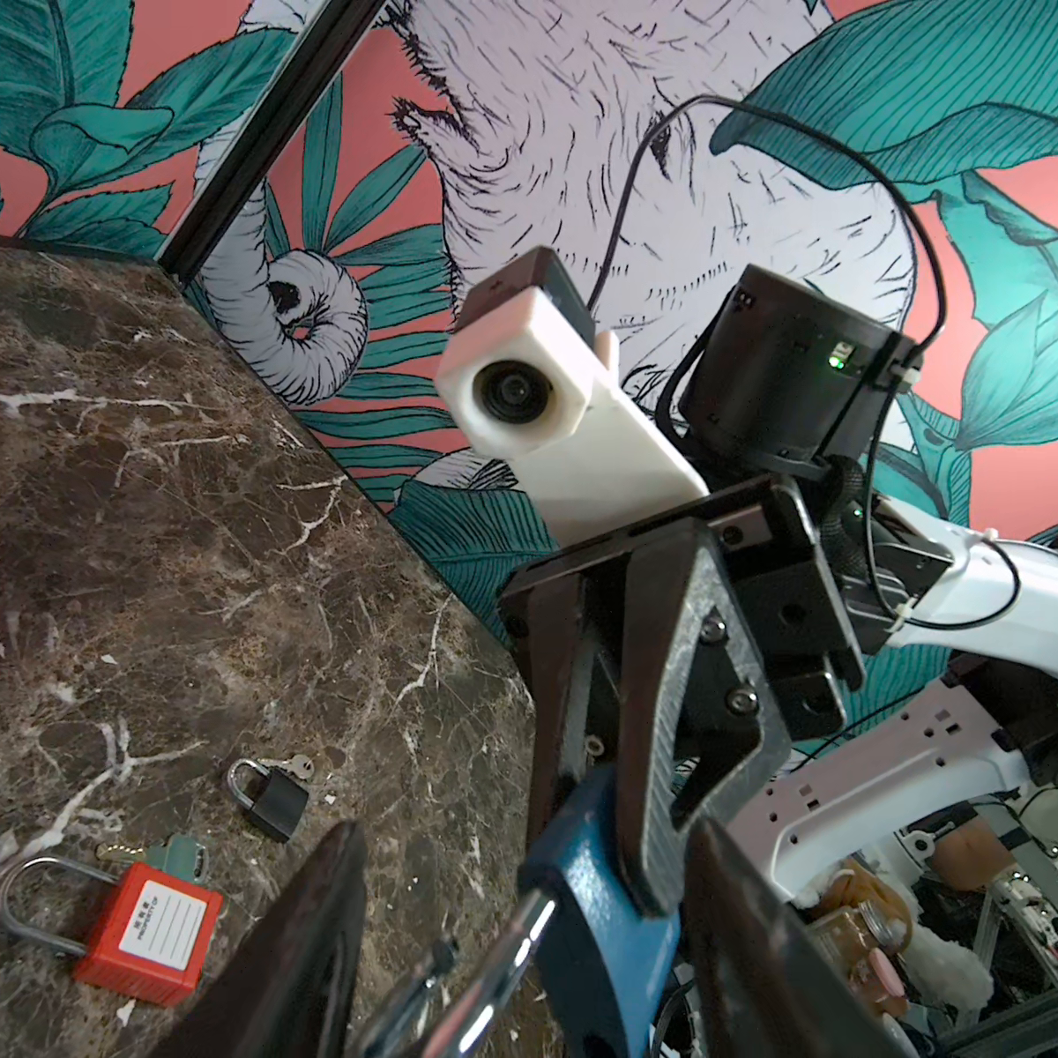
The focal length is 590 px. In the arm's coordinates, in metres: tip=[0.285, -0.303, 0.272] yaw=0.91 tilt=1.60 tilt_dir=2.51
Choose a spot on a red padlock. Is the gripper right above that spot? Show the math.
Red padlock: pixel (145, 953)
Where the gripper would land: below the picture
Error right in the picture ≈ 0.010 m
Error up in the picture ≈ 0.095 m
Picture right, in the arm's axes = (cos(yaw), sin(yaw)) = (cos(0.91), sin(0.91)) = (0.614, 0.790)
Picture up, in the arm's axes = (-sin(yaw), cos(yaw)) = (-0.790, 0.614)
Move = error right * picture right + error up * picture up = 0.010 * (0.614, 0.790) + 0.095 * (-0.790, 0.614) = (-0.069, 0.066) m
Goal = tip + move = (0.285, -0.303) + (-0.069, 0.066) = (0.216, -0.237) m
Length of the move = sqrt((-0.069)^2 + 0.066^2) = 0.095 m
Lined up (within 0.02 m)? 0.095 >= 0.02, so no
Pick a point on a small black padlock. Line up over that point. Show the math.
Small black padlock: pixel (275, 806)
Where the gripper would land: below the picture
Error right in the picture ≈ 0.041 m
Error up in the picture ≈ 0.189 m
Picture right, in the arm's axes = (cos(yaw), sin(yaw)) = (cos(0.91), sin(0.91)) = (0.614, 0.790)
Picture up, in the arm's axes = (-sin(yaw), cos(yaw)) = (-0.790, 0.614)
Move = error right * picture right + error up * picture up = 0.041 * (0.614, 0.790) + 0.189 * (-0.790, 0.614) = (-0.124, 0.148) m
Goal = tip + move = (0.285, -0.303) + (-0.124, 0.148) = (0.161, -0.155) m
Length of the move = sqrt((-0.124)^2 + 0.148^2) = 0.193 m
Lined up before moving (within 0.02 m)? 0.193 >= 0.02, so no
